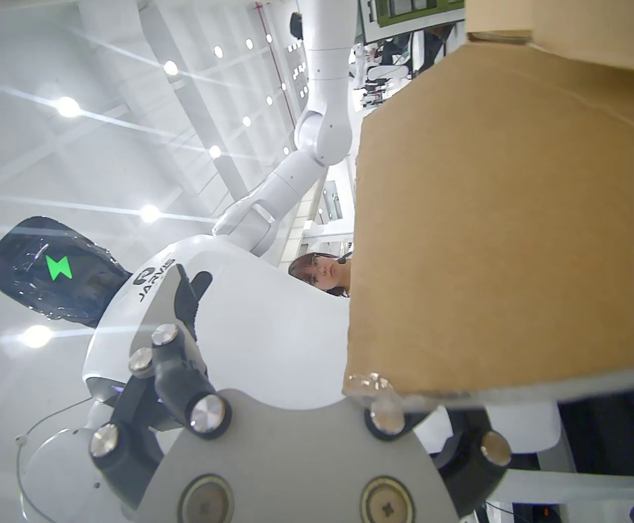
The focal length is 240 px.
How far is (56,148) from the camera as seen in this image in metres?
2.978

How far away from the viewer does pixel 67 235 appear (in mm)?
418

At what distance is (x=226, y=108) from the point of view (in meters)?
5.209

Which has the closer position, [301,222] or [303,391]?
[303,391]

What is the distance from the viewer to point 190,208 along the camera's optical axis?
4862 mm

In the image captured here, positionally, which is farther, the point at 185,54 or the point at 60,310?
the point at 185,54

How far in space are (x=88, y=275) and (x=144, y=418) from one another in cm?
48.6

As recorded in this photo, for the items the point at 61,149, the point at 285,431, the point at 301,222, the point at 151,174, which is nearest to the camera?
the point at 285,431

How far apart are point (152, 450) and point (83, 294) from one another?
1.597ft

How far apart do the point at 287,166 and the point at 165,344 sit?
487 millimetres

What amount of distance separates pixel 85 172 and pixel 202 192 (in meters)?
1.965

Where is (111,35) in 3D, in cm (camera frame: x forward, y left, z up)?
(340.6, 314.8, 349.4)

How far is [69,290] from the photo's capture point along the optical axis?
1.268ft

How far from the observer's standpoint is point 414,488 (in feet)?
0.151

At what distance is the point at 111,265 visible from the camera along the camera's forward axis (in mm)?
443

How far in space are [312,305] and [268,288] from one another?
0.070 meters

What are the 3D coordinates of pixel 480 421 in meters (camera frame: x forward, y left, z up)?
(0.064, -0.051, -0.050)

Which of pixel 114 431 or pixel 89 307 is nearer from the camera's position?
pixel 114 431

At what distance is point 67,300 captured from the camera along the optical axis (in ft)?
1.259

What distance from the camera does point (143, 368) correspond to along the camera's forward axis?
75 millimetres

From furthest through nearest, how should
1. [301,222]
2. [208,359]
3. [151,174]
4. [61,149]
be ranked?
[301,222] → [151,174] → [61,149] → [208,359]

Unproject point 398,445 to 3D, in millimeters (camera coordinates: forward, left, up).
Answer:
(53, -22, -46)

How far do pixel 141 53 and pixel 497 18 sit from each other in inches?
226.92
